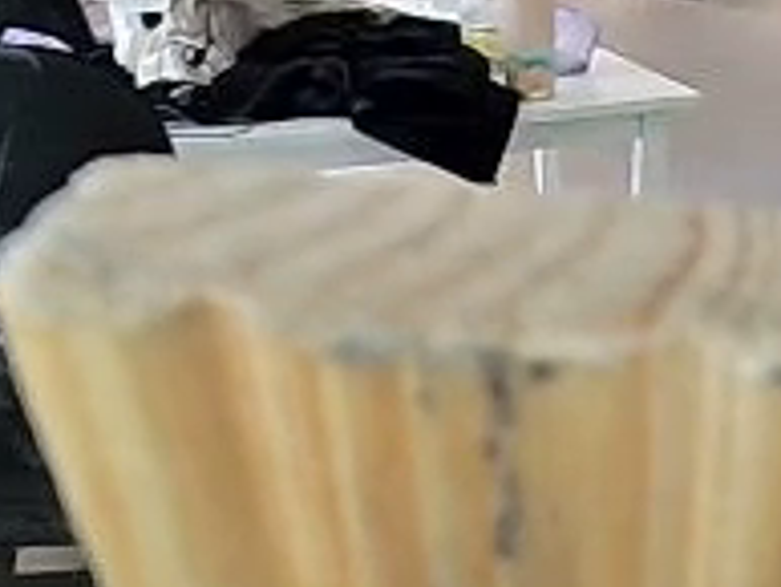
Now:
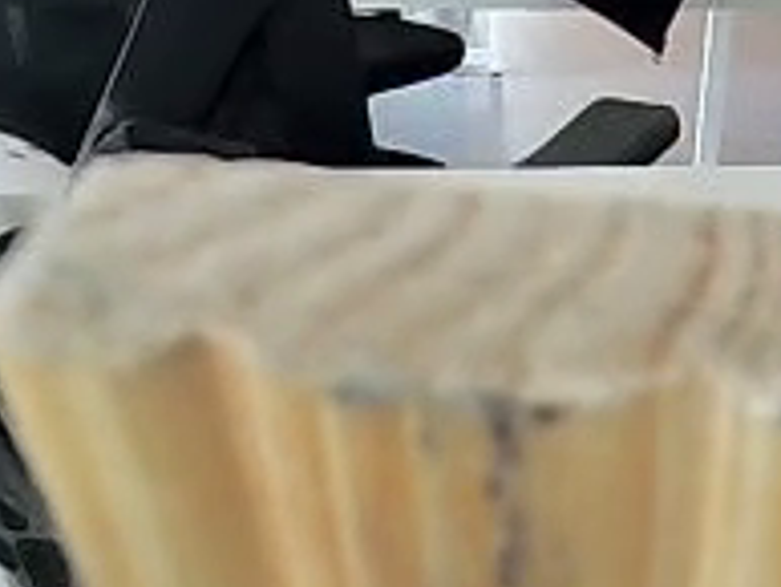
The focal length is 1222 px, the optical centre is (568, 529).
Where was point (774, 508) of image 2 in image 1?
moved
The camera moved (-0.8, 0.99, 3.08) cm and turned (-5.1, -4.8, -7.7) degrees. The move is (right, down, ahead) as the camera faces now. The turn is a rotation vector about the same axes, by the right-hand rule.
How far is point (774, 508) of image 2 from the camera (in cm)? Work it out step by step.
In image 1: it moved, so can't triangulate
Depth by eye ≈ 6.5 cm
